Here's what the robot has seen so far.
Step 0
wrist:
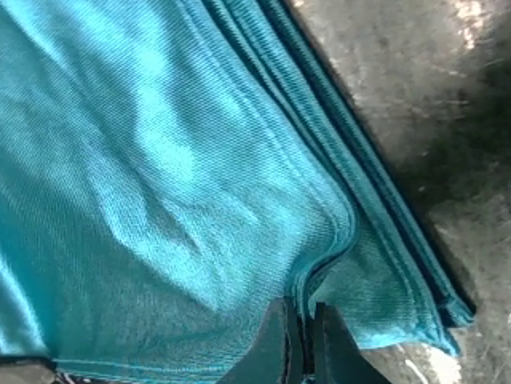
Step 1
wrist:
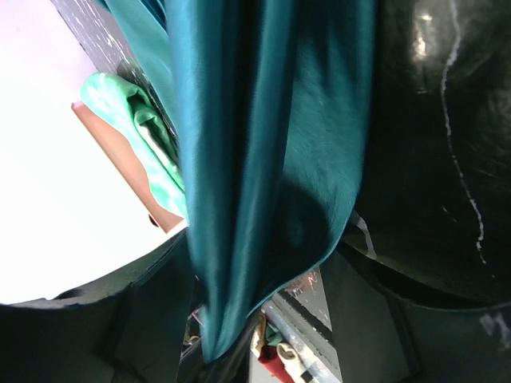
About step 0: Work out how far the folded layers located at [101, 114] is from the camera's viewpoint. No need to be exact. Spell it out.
one hundred sixty-nine millimetres
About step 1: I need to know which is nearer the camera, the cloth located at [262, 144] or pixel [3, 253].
the cloth located at [262, 144]
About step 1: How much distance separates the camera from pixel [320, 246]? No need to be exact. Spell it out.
one hundred sixteen millimetres
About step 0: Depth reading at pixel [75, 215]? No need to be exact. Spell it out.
two hundred six millimetres
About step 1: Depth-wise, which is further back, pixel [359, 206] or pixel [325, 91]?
pixel [359, 206]
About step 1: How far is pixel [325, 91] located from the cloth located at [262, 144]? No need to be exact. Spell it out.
twenty-one millimetres
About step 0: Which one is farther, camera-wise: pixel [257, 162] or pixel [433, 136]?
pixel [257, 162]
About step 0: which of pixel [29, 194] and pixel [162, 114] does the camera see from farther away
pixel [29, 194]
